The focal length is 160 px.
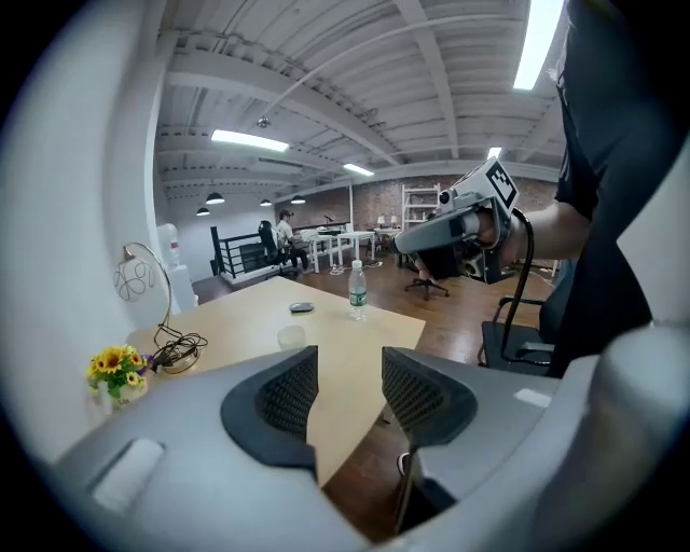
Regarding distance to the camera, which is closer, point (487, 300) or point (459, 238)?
point (459, 238)

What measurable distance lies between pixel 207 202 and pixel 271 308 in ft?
14.533

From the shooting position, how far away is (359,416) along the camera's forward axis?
279 millimetres

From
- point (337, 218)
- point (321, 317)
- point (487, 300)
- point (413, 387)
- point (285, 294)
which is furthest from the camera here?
point (337, 218)

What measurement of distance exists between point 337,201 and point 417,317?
4756 millimetres

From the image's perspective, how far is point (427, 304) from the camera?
2.070 meters

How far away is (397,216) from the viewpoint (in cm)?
461.9

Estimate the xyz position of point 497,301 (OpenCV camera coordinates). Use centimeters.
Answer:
(226.0, 42.3, 190.7)

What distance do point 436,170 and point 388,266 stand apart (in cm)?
301.7

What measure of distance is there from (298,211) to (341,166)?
2302 mm

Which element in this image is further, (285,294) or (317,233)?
(317,233)

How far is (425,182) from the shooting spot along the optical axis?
3.983 m

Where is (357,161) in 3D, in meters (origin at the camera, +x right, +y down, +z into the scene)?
(0.313, -3.267, 4.189)

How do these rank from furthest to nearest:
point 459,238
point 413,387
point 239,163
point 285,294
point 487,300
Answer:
point 239,163, point 487,300, point 285,294, point 459,238, point 413,387

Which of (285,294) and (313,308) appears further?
(285,294)

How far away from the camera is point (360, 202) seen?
506.5 cm

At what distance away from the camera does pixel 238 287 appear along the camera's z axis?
2859mm

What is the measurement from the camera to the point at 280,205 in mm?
5666

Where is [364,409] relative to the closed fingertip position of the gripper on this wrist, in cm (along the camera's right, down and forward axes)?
(3.2, 24.5, 18.5)

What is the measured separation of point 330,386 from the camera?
0.354 meters

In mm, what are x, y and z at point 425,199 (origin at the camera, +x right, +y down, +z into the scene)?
(2181, -2037, 4043)

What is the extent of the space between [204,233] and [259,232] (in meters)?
3.121

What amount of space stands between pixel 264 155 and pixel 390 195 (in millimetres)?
3561

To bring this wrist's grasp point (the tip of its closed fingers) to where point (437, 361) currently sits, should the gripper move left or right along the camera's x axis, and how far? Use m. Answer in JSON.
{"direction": "right", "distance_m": 0.035}

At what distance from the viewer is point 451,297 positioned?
7.194ft

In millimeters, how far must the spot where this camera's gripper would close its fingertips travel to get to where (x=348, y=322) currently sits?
513

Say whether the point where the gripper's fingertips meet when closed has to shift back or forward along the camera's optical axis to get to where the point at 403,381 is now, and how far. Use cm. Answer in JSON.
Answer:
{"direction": "back", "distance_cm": 3.7}
